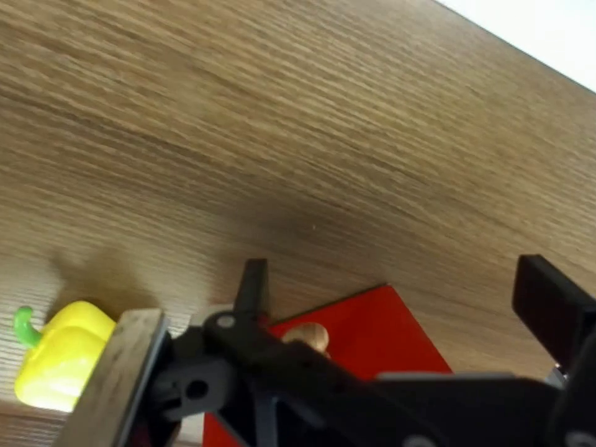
Estimate the distance that separates point 74,68 and point 145,247. Give it in cm. Answer in JSON. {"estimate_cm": 9.1}
Which is at a greater distance from the camera, point 273,158 or point 317,314? Answer in JSON. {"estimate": "point 317,314"}
Tell which is farther away: point 74,68 or point 399,400. Answer in JSON. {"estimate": "point 74,68"}
What's the range from the camera to point 282,370, in cm? Answer in JSON. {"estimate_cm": 8.8}
From where this photo was taken, how far away is point 145,247, in cm? Answer in JSON. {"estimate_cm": 24.2}
